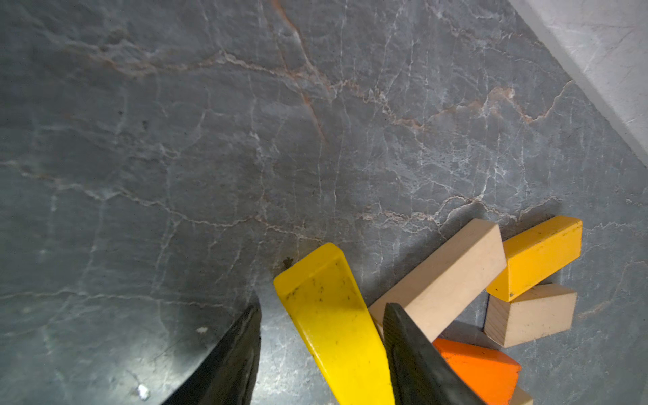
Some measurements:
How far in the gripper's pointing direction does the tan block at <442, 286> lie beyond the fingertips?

2.2 centimeters.

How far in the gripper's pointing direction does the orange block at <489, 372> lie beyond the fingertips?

1.8 centimeters.

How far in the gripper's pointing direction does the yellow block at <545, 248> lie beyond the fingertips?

5.8 centimeters.

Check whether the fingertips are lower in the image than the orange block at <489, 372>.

No.

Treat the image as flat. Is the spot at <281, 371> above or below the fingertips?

Below.

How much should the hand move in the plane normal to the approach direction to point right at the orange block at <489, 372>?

10.7 centimeters right, 7.3 centimeters down.

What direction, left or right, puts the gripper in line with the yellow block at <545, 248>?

Right.

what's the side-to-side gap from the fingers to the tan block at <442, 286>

6.2 centimeters right.

